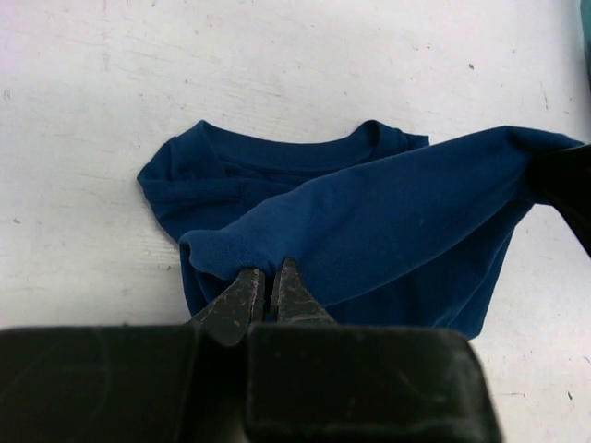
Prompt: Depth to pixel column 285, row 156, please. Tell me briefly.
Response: Roughly 0.284 metres from the viewpoint.

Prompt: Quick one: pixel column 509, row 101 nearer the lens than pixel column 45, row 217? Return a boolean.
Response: False

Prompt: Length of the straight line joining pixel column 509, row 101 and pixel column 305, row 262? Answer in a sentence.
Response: It comes to 0.359 metres.

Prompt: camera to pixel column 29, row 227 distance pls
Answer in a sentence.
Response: That's 0.220 metres.

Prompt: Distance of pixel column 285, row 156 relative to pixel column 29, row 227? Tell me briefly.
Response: ~0.178 metres

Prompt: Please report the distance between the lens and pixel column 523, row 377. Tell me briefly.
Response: Roughly 0.338 metres.

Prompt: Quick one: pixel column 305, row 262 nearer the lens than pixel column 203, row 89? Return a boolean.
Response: True

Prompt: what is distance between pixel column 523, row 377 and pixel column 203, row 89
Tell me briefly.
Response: Best guess: 0.382 metres.

